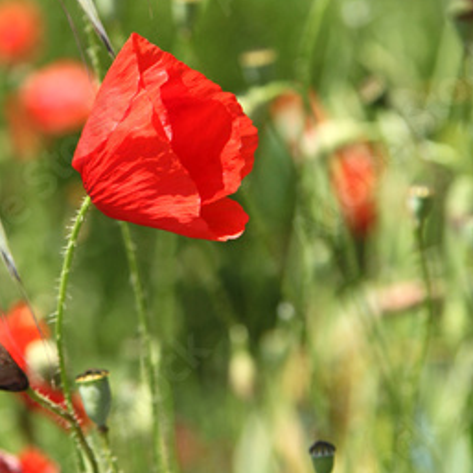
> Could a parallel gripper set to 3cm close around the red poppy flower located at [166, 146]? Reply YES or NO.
NO
